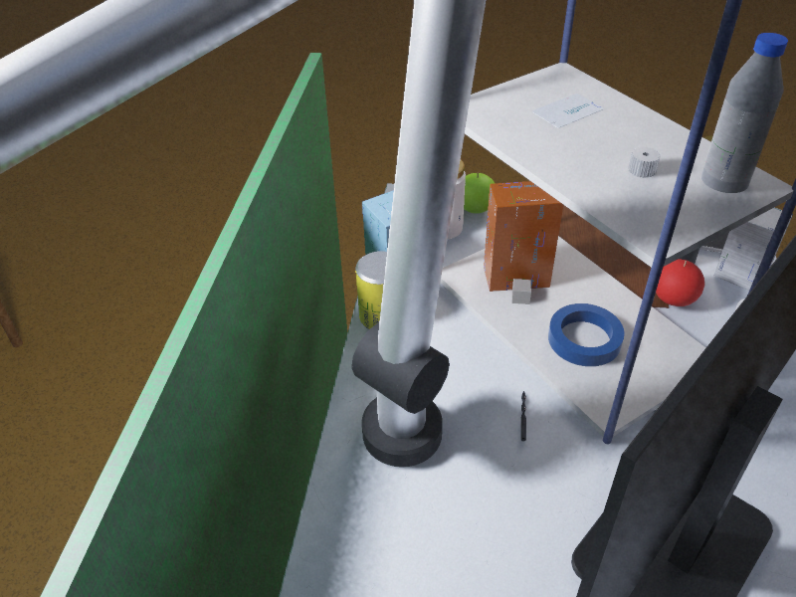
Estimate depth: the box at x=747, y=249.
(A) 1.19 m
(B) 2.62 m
A
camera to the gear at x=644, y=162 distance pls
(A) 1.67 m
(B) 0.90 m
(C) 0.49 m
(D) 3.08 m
B
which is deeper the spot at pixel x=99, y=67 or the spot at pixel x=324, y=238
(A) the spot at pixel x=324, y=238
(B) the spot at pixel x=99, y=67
A
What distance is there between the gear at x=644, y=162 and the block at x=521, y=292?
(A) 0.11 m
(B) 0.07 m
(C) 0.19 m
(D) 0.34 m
D
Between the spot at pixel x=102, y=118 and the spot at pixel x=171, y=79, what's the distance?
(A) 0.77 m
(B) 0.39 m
B
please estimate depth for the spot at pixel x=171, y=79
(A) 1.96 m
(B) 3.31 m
B
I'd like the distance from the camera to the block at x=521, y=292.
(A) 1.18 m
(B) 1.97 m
A
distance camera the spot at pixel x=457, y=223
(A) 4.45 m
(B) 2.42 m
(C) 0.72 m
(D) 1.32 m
D
